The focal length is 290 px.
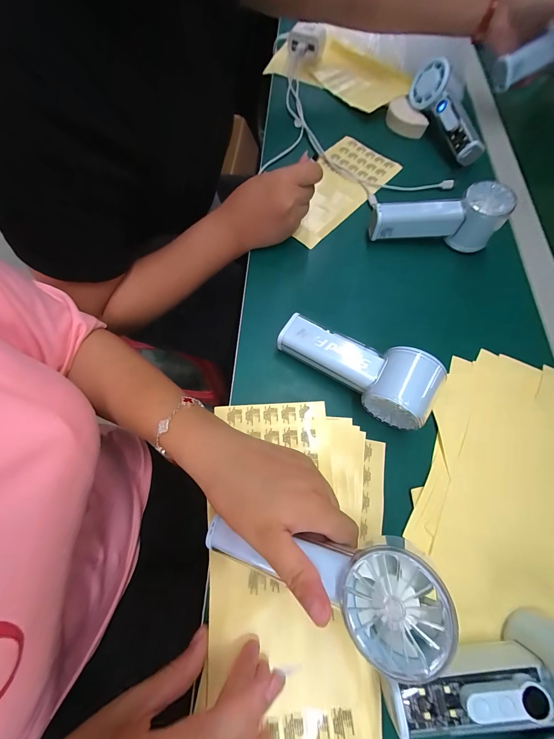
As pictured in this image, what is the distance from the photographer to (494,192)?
332 mm

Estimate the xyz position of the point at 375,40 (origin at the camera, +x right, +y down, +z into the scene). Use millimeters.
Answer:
(159, -532, 470)

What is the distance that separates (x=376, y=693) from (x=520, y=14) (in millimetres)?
775

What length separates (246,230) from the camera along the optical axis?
1.073ft

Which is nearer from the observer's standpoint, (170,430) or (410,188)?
(170,430)

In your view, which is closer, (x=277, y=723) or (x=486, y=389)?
(x=277, y=723)

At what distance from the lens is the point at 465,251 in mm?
371

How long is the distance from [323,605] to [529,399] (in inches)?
11.74

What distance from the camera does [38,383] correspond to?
0.19m

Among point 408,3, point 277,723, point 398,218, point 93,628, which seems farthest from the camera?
point 408,3

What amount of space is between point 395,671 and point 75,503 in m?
0.21

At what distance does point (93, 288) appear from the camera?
310mm

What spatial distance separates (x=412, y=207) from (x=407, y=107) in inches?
9.55

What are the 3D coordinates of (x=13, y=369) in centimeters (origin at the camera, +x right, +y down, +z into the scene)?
(-16.1, 0.0, 17.8)

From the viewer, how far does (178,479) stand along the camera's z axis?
1.502ft

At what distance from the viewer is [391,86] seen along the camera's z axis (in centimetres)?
48.4

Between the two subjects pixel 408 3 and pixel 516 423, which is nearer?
pixel 516 423

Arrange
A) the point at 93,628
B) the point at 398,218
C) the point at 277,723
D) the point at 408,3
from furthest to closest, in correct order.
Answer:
the point at 408,3 > the point at 398,218 > the point at 93,628 > the point at 277,723

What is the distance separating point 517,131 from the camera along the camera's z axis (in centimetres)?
94.5

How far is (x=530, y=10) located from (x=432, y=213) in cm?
33.7

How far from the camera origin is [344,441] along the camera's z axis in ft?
0.90

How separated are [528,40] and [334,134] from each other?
0.947 feet

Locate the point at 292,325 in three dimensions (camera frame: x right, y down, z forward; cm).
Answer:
(1.5, -4.4, 29.0)
